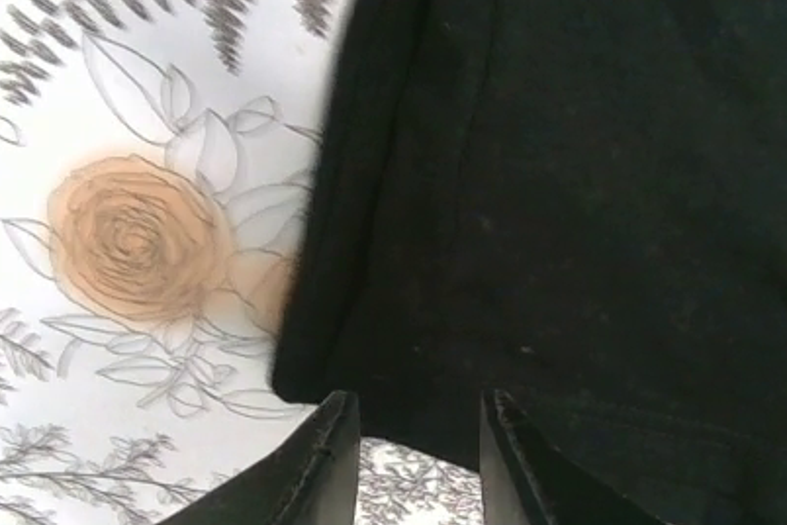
**Question:** If the floral cloth at (65, 34) had to be moved to sit on the centre marker, should it go left or right?
**Answer:** right

**Question:** Which side edge, left or right, would the black fabric at (688, 165) leave the frame through if it took the longest horizontal path out?
**Answer:** left

**Question:** In which direction, right or left, would the floral cloth at (65, 34) travel across the frame if it were taken away from the middle?
**Answer:** left

